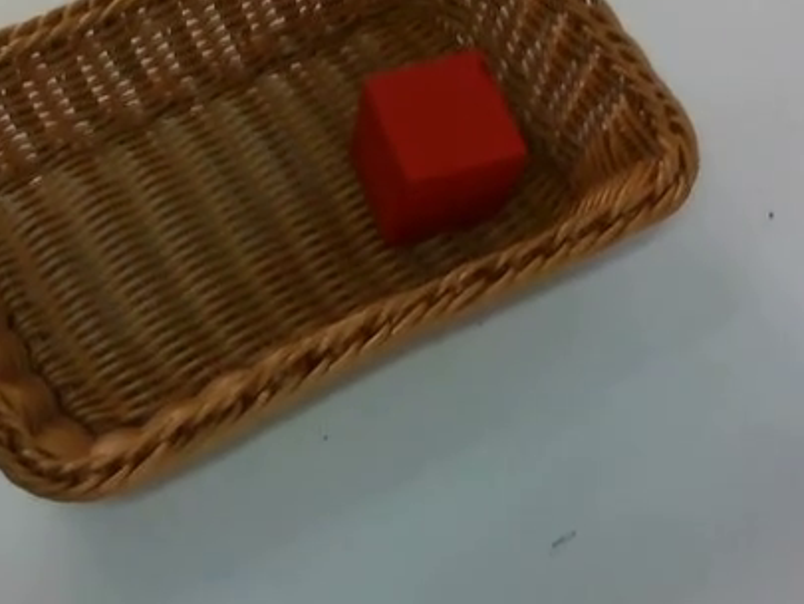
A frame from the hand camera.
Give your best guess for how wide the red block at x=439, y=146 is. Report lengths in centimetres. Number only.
6.5
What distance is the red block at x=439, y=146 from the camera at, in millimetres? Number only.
459
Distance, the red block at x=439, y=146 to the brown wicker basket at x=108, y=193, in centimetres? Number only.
14.3
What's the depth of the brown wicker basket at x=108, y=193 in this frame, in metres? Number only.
0.514
